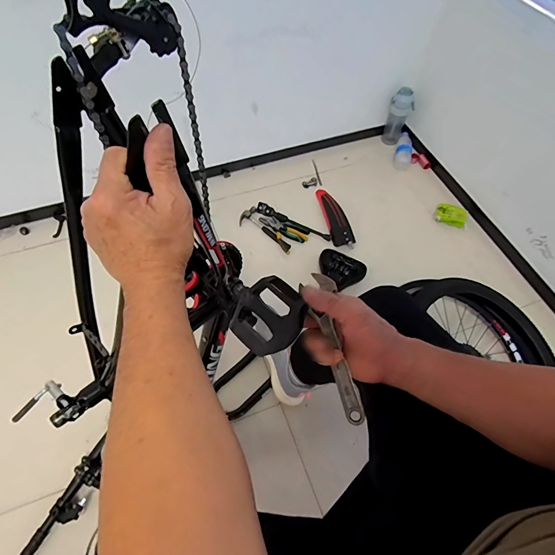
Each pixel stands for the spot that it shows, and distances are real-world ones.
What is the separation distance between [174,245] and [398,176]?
1.387m

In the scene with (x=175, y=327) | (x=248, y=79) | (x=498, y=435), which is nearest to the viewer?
(x=175, y=327)

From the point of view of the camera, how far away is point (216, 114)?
52.33 inches

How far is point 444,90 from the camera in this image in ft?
4.917

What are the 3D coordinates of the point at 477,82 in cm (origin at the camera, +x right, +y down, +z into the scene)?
(77.7, -75.8, 141.2)

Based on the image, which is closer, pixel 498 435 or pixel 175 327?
pixel 175 327

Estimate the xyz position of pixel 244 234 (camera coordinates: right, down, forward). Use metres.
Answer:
(-0.123, -0.159, 1.349)

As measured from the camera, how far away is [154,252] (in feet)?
0.945

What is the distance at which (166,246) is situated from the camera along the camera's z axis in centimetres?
29.3

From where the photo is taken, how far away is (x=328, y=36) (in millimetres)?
1315

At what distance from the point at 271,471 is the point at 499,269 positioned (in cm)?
102.0

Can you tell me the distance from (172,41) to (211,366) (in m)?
0.565

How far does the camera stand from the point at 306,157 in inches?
61.15

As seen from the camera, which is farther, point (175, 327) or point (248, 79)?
point (248, 79)

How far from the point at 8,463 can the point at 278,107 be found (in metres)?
1.388

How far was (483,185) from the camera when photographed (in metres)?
1.313

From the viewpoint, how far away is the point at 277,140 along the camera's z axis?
1478 millimetres

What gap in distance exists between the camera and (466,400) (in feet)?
1.259

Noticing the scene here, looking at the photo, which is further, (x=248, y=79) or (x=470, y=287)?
(x=248, y=79)

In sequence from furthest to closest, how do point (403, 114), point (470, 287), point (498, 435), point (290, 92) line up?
point (403, 114), point (290, 92), point (470, 287), point (498, 435)

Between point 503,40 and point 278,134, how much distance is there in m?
0.836

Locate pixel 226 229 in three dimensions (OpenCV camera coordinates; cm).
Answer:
(-19.0, -17.8, 135.6)

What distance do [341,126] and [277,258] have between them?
68.6 centimetres
